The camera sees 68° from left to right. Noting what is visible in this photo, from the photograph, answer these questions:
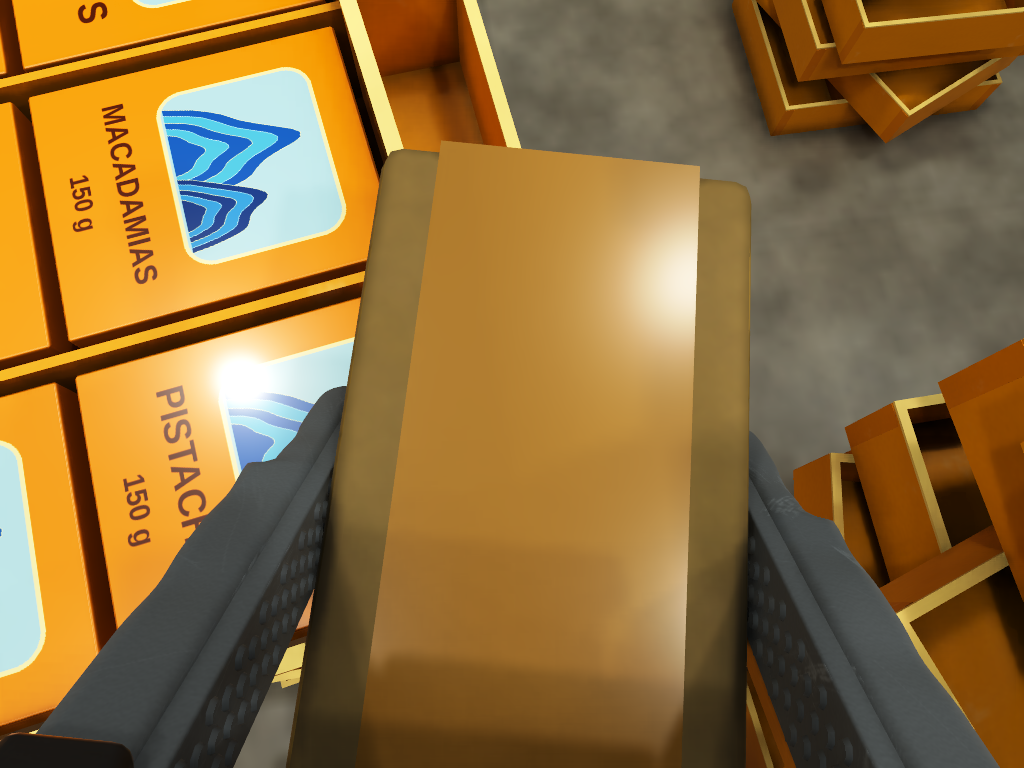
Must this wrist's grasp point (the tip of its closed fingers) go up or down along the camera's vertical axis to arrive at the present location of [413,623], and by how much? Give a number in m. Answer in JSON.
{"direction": "down", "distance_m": 0.025}

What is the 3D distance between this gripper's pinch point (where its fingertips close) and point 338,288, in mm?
150

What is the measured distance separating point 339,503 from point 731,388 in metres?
0.068

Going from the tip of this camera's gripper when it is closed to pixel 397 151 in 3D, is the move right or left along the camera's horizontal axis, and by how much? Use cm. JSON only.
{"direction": "left", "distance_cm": 2.7}

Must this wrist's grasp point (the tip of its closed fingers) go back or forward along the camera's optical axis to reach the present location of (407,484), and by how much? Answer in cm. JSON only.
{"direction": "back", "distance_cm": 4.4}

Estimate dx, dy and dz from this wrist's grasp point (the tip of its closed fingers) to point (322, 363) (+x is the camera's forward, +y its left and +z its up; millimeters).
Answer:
(116, 76, 20)

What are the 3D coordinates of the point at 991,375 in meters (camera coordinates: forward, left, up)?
(0.388, -0.243, 0.004)

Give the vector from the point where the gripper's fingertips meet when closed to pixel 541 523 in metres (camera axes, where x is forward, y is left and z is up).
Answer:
(-0.045, 0.001, -0.010)

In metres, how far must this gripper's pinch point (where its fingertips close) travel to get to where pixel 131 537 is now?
0.172

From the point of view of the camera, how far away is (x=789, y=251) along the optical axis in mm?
1287

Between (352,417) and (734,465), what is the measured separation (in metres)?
0.064

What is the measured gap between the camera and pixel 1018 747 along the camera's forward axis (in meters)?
0.445

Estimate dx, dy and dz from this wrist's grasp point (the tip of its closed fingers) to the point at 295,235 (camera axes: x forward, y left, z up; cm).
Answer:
(13.1, 9.0, 7.0)

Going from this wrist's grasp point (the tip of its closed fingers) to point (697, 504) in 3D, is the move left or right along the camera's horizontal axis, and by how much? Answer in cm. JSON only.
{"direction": "right", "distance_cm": 2.5}

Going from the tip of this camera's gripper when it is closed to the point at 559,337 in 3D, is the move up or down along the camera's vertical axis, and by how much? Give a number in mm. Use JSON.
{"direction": "up", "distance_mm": 20}

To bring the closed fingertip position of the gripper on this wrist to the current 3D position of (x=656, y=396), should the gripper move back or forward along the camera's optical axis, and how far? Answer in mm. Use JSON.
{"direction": "back", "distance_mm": 39}

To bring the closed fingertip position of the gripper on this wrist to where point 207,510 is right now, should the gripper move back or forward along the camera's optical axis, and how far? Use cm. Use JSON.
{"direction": "forward", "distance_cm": 10.0}

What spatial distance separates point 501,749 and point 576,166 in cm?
9.9

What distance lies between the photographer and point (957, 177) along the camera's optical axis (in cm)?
133.8

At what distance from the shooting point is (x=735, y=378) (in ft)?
0.428
